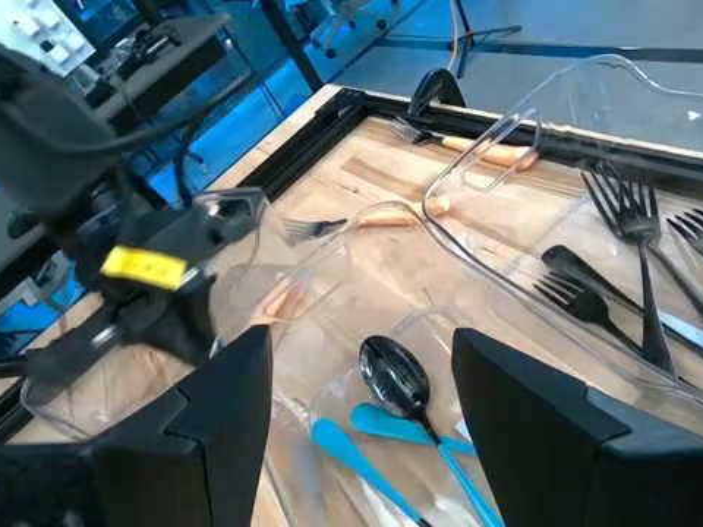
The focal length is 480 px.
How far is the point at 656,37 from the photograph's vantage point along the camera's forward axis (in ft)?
6.103

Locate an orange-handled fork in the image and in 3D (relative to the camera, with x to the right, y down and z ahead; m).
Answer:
[318, 230], at (-0.038, -0.037, 0.542)

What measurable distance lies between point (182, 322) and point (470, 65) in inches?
95.79

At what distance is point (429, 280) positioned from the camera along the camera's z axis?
41.6cm

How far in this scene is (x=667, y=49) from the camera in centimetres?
178.6

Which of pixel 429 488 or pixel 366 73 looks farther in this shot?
pixel 366 73

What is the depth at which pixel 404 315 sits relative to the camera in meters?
0.402

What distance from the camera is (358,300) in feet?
1.438

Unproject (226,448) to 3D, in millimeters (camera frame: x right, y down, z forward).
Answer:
(-18, 26, 67)

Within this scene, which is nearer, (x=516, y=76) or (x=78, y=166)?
(x=78, y=166)

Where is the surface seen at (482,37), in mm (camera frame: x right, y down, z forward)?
(688, -1193, 2523)

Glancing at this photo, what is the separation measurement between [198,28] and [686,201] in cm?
91.7

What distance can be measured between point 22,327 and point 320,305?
2.375 metres

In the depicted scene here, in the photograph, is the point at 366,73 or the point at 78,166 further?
the point at 366,73

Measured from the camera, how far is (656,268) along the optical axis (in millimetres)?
325

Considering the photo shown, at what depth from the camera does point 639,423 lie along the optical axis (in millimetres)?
66

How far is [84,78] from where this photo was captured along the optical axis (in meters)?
0.978

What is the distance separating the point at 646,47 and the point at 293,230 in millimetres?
1919
